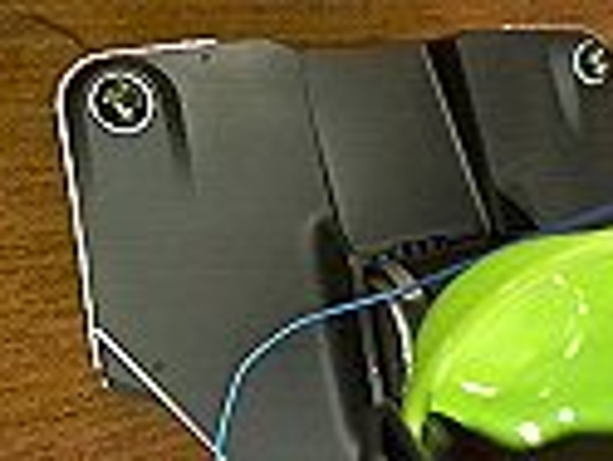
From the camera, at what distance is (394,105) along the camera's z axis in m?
0.519

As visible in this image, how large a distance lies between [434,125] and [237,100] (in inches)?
9.19

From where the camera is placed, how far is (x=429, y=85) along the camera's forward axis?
53.4 centimetres

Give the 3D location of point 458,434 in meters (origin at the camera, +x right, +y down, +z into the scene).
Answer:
(0.040, 0.053, 0.114)

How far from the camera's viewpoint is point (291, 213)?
0.423 m

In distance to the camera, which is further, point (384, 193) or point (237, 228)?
point (384, 193)

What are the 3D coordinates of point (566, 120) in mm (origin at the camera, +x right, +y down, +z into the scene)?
(315, -134, 527)

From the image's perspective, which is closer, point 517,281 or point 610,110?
point 517,281

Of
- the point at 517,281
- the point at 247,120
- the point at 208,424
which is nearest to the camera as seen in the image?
the point at 517,281

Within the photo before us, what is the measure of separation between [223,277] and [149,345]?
0.272 feet

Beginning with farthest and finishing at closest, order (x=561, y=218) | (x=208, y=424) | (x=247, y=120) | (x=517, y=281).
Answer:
(x=561, y=218) → (x=247, y=120) → (x=208, y=424) → (x=517, y=281)

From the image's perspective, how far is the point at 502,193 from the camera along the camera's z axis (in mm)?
488

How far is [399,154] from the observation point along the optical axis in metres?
0.503

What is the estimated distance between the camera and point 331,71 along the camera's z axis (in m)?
0.516

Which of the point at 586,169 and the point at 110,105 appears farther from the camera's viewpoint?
the point at 586,169

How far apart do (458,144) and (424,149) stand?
0.044 m

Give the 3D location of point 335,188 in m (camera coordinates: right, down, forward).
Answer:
(0.032, -0.045, 0.477)

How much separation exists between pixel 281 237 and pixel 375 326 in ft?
0.388

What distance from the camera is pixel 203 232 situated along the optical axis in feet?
1.336

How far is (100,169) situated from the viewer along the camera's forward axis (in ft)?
1.314

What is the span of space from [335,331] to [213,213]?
0.154m

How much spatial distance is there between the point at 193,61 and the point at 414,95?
25.5 centimetres

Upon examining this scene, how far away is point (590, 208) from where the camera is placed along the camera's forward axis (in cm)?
51.7
